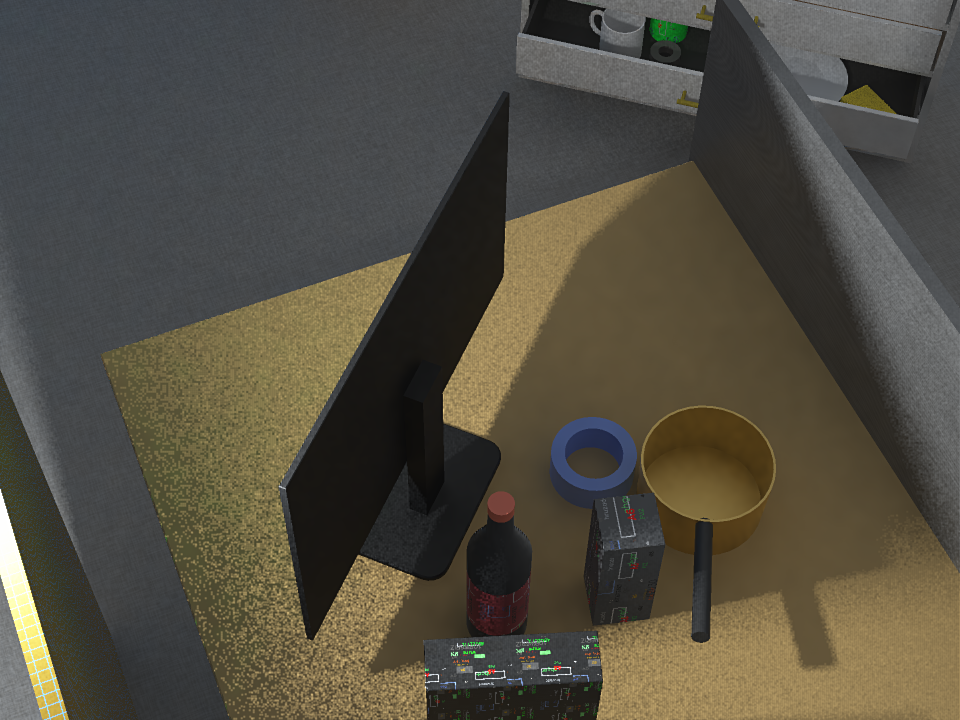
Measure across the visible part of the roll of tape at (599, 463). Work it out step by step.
Actual size ≈ 11.0 cm
Edges: (550, 463), (635, 463)
Apparent size = 635 − 550 = 85 px
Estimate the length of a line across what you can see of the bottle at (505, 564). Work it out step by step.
Actual size ≈ 7.3 cm
Edges: (466, 564), (530, 564)
Apparent size = 530 − 466 = 64 px
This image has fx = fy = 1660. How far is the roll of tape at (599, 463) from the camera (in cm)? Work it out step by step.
Depth = focal length × actual size / apparent size = 1660 × 11.0 / 85 = 214.8 cm
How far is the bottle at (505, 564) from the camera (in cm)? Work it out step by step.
Depth = focal length × actual size / apparent size = 1660 × 7.3 / 64 = 189.3 cm
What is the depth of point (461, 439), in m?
2.206
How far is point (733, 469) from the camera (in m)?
2.190
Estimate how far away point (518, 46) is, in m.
3.457
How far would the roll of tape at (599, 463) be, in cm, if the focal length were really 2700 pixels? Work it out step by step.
Depth = focal length × actual size / apparent size = 2700 × 11.0 / 85 = 349.4 cm
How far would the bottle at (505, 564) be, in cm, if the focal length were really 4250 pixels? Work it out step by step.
Depth = focal length × actual size / apparent size = 4250 × 7.3 / 64 = 484.8 cm
